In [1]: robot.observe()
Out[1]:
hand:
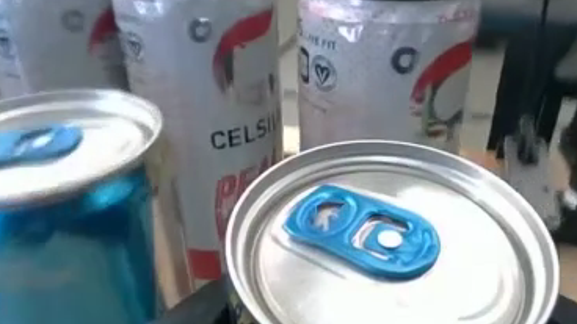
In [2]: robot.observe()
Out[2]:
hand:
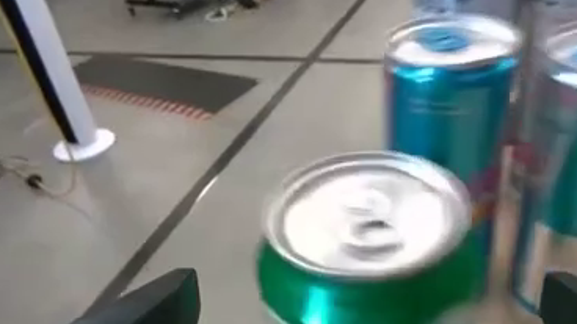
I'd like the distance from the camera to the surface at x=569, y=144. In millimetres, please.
174
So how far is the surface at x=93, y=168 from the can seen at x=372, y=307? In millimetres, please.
2414
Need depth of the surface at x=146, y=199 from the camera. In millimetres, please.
2101
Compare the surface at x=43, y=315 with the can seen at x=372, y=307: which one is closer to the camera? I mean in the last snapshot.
can seen at x=372, y=307
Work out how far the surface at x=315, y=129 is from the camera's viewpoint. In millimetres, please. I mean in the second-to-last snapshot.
166
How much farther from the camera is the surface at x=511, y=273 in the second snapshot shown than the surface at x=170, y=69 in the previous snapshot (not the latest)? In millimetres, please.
57
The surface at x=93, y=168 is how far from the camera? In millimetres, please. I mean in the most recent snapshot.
2361
